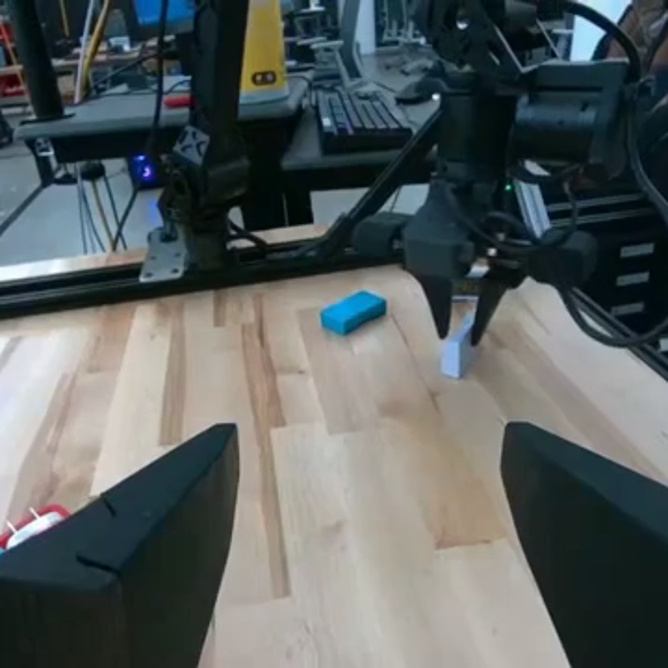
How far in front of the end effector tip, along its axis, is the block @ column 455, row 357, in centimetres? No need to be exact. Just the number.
36

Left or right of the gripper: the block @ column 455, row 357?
right

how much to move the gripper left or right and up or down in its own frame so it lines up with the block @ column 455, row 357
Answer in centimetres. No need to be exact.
10 to the right and 13 down

